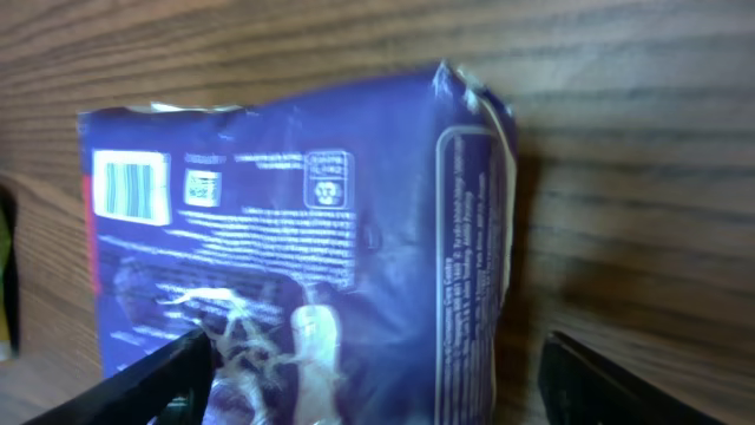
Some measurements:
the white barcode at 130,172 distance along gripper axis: 2.4 centimetres
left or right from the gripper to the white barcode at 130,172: left
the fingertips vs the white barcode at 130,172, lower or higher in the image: lower
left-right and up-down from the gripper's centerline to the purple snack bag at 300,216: left 1.5 centimetres; up 3.8 centimetres
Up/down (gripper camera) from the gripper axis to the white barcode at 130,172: up
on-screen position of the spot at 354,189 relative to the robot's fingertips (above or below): above
